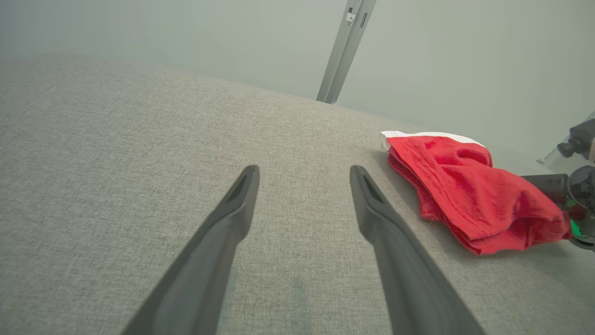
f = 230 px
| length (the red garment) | 17.2 centimetres |
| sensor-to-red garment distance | 20.9 centimetres |
